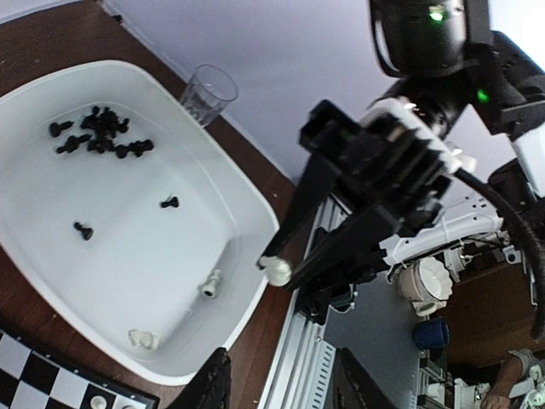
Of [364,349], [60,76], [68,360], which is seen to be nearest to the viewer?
[68,360]

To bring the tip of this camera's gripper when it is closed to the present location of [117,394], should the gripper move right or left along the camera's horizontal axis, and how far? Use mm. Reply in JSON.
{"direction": "left", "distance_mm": 163}

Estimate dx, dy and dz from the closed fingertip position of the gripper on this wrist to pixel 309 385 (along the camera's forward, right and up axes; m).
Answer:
(0.304, 0.046, -0.218)

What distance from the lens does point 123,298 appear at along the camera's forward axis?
10.98 inches

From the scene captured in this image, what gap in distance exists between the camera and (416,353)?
65.7cm

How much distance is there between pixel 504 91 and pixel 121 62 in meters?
0.417

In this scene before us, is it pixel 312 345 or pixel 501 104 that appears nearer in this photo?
pixel 501 104

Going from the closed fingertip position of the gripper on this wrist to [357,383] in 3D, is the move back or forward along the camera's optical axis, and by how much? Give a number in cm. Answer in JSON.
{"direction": "back", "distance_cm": 2.5}

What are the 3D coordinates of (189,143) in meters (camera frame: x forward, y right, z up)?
(0.378, -0.125, 0.097)

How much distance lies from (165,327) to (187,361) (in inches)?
2.56

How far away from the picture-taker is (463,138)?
489mm

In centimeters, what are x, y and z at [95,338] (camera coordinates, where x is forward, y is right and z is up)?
(18.3, -14.7, -10.0)

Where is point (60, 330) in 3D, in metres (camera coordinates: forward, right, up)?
(0.217, -0.224, -0.119)

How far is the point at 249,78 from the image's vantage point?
20.77 inches

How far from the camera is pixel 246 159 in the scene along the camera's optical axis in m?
0.533

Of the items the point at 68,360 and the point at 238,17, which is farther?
the point at 238,17

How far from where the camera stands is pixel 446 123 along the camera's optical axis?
0.166m

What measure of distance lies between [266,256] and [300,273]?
2.3 centimetres

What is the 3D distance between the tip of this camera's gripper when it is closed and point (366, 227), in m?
0.089

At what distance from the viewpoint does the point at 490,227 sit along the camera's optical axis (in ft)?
1.125

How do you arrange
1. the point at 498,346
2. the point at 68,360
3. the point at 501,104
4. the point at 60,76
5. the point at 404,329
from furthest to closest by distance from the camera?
the point at 498,346, the point at 404,329, the point at 60,76, the point at 68,360, the point at 501,104

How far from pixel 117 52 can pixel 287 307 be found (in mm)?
540

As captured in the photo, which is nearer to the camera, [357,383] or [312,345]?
[357,383]

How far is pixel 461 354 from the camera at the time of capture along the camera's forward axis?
2.000m

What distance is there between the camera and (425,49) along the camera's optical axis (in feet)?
0.433

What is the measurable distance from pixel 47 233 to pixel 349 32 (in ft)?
1.755

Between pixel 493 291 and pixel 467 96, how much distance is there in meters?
2.665
